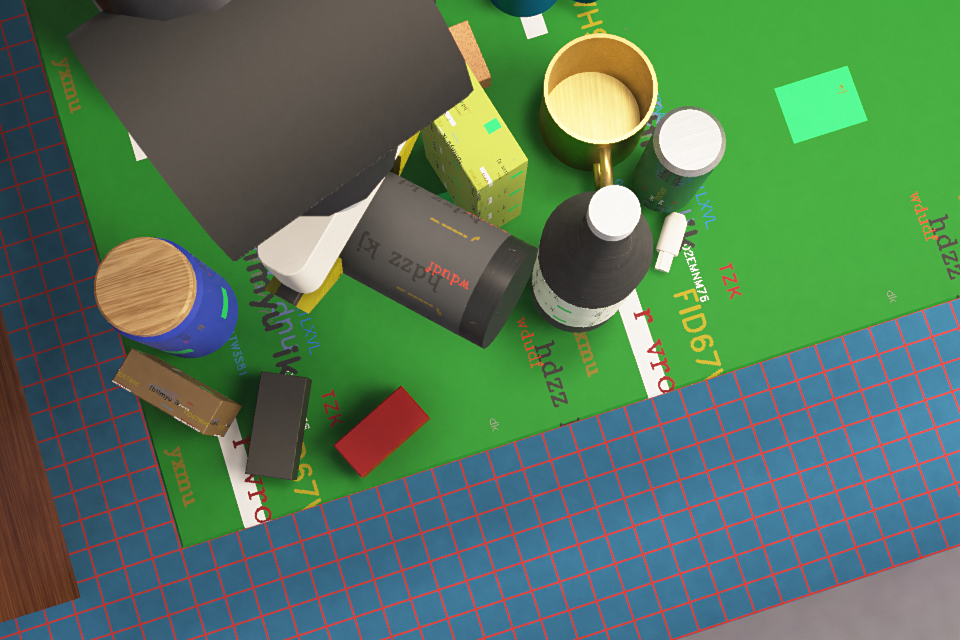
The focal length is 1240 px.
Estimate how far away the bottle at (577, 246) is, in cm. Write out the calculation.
Physical size ≈ 7.4 cm
Endpoints: (546, 221), (631, 292)
Size in pixels = √((631 - 546)² + (292 - 221)²) = 111 px
Distance = focal length × physical size / size in pixels = 1240 × 7.4 / 111 = 82.7 cm
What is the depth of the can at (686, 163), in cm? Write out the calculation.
Physical size ≈ 4.9 cm
Endpoints: (647, 144), (708, 174)
Size in pixels = √((708 - 647)² + (174 - 144)²) = 68 px
Distance = focal length × physical size / size in pixels = 1240 × 4.9 / 68 = 89.4 cm
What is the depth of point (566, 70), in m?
1.014
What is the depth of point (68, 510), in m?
1.711
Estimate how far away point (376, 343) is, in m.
1.015
